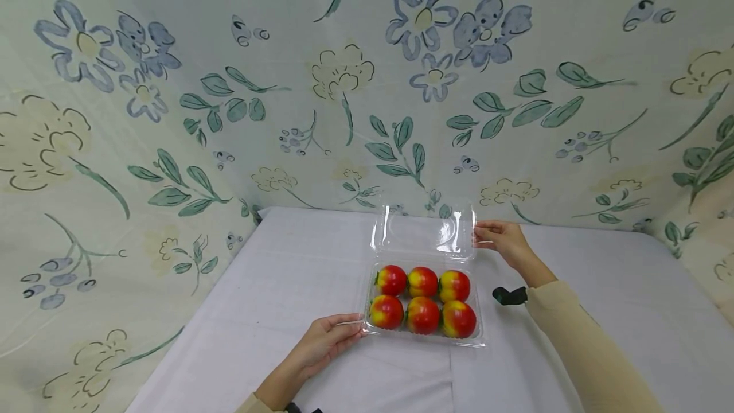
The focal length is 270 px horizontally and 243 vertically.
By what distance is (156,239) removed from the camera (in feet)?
1.603

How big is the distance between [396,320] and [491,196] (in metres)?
0.393

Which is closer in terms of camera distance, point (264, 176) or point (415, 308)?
point (415, 308)

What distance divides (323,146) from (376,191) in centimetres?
18.3

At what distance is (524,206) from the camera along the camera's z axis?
65.6 centimetres

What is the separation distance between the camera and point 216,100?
567 millimetres

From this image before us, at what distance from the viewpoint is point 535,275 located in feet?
1.501

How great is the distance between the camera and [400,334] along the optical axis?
50.4 centimetres

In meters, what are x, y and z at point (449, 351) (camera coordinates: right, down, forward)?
(0.157, 0.289, 0.483)

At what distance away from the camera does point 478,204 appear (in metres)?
0.674

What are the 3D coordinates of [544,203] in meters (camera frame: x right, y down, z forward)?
(0.435, -0.007, 0.640)

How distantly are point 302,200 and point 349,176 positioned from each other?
0.612 ft

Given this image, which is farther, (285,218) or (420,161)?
(285,218)

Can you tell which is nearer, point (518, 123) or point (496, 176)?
point (518, 123)

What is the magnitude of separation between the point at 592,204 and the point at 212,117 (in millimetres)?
887

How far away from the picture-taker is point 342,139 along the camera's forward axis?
23.30 inches

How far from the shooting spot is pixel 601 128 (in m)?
0.498

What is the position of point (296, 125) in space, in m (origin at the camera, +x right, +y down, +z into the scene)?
(-0.142, -0.193, 0.584)

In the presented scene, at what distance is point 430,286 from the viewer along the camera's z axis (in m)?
0.521

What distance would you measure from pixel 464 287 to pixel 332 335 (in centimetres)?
26.3

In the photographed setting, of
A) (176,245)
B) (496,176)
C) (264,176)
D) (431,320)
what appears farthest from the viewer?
(264,176)

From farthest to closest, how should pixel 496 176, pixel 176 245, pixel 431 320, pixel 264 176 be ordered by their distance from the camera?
pixel 264 176 → pixel 496 176 → pixel 176 245 → pixel 431 320

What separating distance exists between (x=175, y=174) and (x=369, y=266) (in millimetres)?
462
